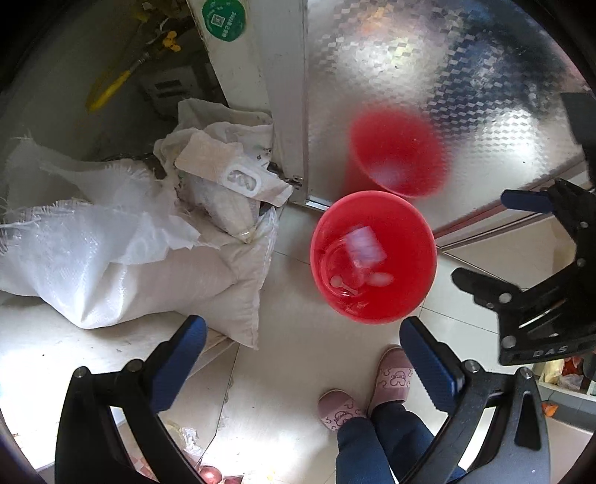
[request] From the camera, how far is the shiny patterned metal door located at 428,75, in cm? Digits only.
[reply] 12.4
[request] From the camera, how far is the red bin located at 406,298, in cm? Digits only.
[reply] 37.8
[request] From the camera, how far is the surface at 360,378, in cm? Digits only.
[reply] 53.2
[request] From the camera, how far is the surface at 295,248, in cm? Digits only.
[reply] 58.2
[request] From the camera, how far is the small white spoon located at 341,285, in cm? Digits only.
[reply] 50.6
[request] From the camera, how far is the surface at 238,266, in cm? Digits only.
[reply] 41.1
